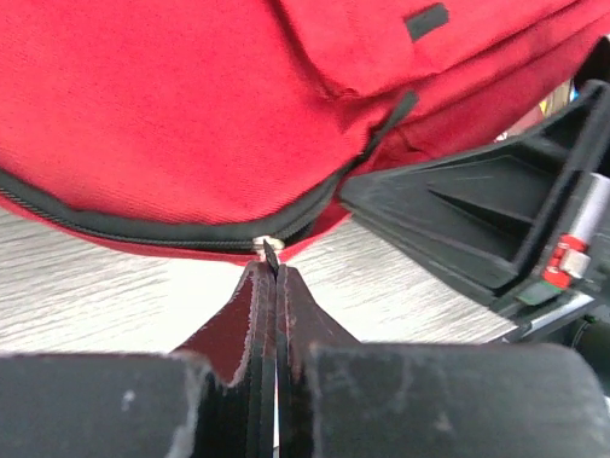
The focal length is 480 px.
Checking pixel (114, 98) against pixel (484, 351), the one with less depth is pixel (484, 351).
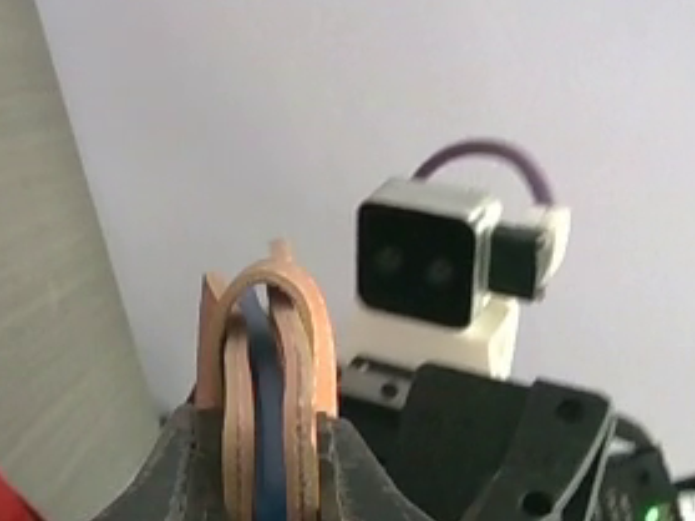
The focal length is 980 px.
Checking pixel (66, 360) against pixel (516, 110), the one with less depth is pixel (66, 360).
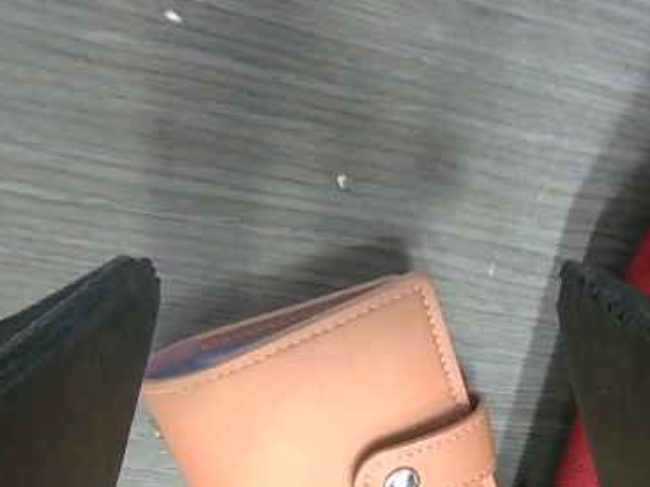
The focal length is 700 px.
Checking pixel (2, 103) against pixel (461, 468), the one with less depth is pixel (2, 103).
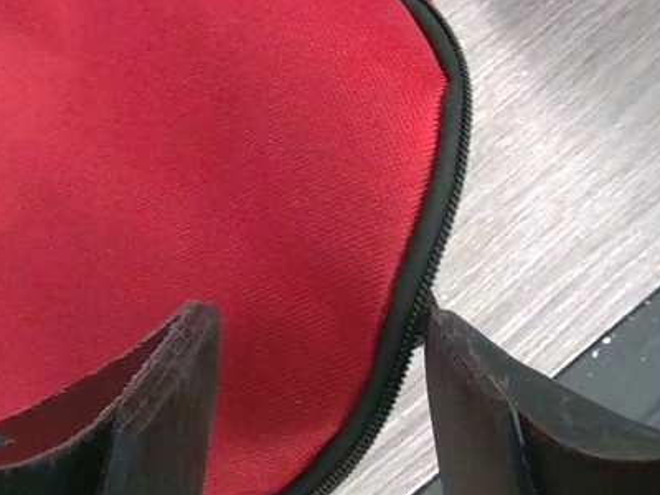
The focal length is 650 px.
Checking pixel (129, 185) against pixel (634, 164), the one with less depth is pixel (129, 185).
